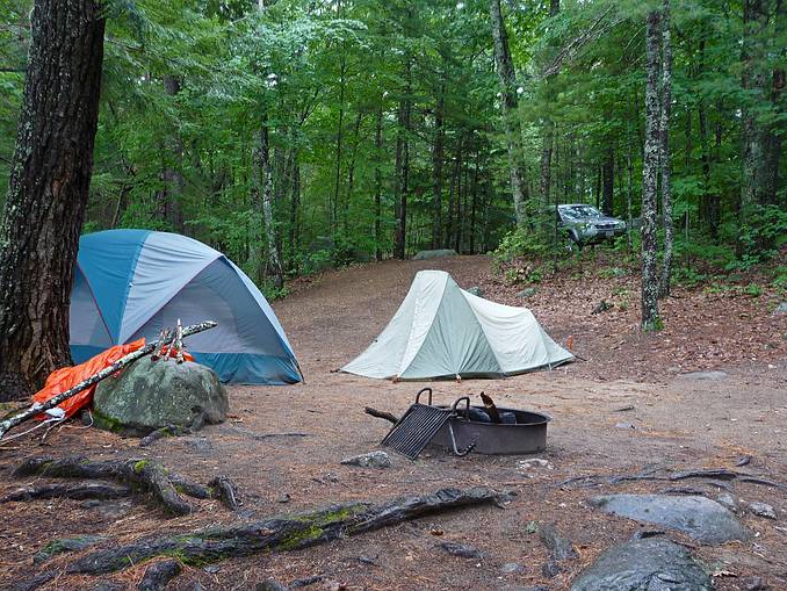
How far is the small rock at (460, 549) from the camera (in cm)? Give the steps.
Opposite edges: (438, 546), (482, 554)
True size ≈ 20.9 cm
Size in pixels = √((482 - 438)² + (554 - 546)²) = 45 px
Focal length ≈ 610 px
Depth = focal length · true size / size in pixels = 610 · 20.9 / 45 = 283.3 cm
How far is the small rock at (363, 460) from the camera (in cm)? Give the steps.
Opposite edges: (340, 462), (391, 462)
True size ≈ 34.5 cm
Size in pixels = 391 - 340 = 51 px
Depth = focal length · true size / size in pixels = 610 · 34.5 / 51 = 412.6 cm
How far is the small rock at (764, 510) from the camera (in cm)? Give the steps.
Opposite edges: (747, 505), (777, 514)
True size ≈ 17.0 cm
Size in pixels = √((777 - 747)² + (514 - 505)²) = 31 px
Depth = focal length · true size / size in pixels = 610 · 17.0 / 31 = 334.5 cm
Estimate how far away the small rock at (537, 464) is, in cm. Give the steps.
Opposite edges: (517, 464), (552, 464)
True size ≈ 24.3 cm
Size in pixels = 552 - 517 = 35 px
Depth = focal length · true size / size in pixels = 610 · 24.3 / 35 = 423.5 cm
